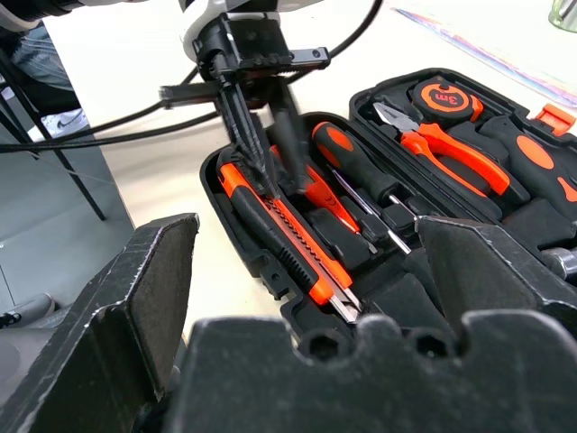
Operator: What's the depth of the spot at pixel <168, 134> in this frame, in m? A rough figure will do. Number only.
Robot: 0.33
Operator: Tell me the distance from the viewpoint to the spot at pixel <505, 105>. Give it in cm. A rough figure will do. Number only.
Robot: 33
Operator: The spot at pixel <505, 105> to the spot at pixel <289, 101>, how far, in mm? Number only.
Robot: 215
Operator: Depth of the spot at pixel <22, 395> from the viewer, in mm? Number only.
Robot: 48
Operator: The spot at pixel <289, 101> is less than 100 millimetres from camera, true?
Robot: no
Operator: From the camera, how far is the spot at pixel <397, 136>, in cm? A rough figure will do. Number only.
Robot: 31
